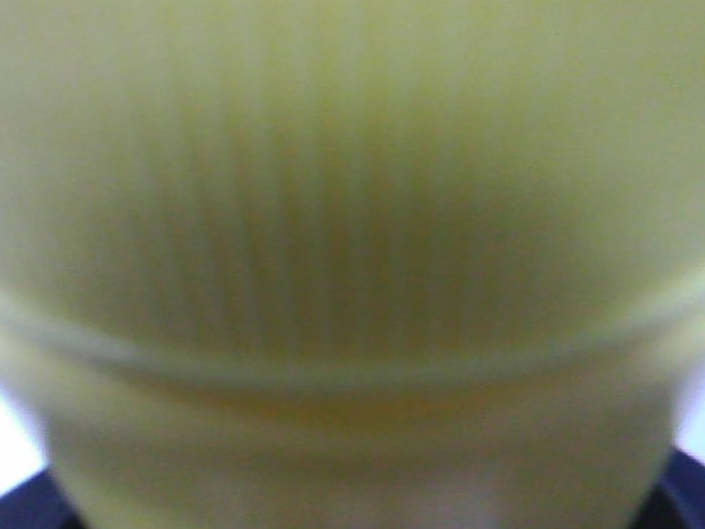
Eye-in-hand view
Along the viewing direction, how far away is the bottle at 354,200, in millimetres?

97

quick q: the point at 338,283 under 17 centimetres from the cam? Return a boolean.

True

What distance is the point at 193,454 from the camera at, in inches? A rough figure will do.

3

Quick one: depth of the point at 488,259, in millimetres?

102

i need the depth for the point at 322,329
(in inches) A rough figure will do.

4

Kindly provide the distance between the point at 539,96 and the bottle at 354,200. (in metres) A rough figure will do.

0.03

